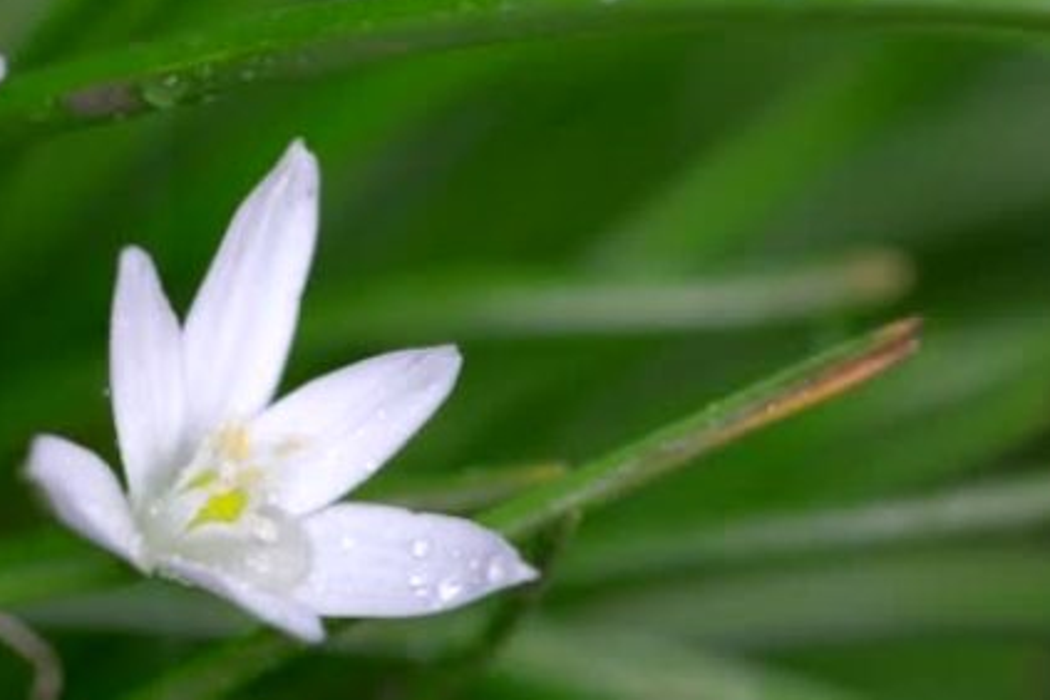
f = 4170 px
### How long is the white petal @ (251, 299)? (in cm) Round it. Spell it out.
two centimetres

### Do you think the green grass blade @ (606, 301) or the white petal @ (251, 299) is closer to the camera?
the white petal

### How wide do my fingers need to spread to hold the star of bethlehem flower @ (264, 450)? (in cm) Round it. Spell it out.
three centimetres

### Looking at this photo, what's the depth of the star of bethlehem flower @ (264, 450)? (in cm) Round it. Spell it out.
twenty-eight centimetres

